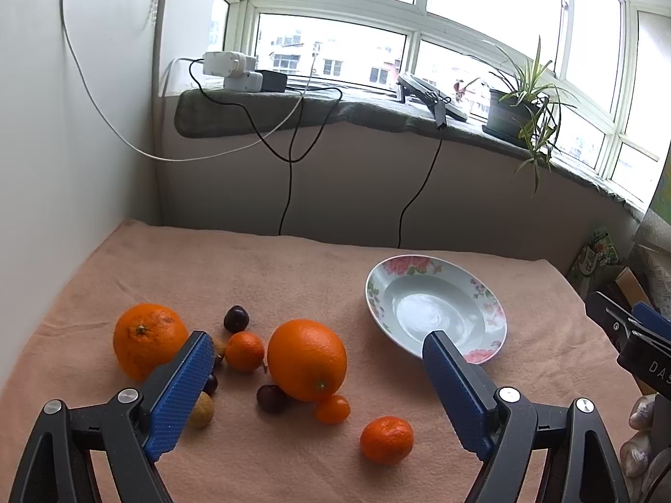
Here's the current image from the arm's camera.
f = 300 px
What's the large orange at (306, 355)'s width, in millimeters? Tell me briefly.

For the large orange at (306, 355), the width is 68 millimeters.

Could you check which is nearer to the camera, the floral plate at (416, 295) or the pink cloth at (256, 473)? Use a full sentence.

Measured from the camera, the closer of the floral plate at (416, 295) and the pink cloth at (256, 473) is the pink cloth.

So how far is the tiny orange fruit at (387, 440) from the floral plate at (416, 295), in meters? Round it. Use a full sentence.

Between the tiny orange fruit at (387, 440) and the floral plate at (416, 295), the distance is 0.21 meters.

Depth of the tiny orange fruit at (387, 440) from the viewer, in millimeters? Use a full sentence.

The camera is separated from the tiny orange fruit at (387, 440) by 178 millimeters.

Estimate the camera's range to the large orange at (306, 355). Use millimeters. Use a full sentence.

The large orange at (306, 355) is at a depth of 208 millimeters.

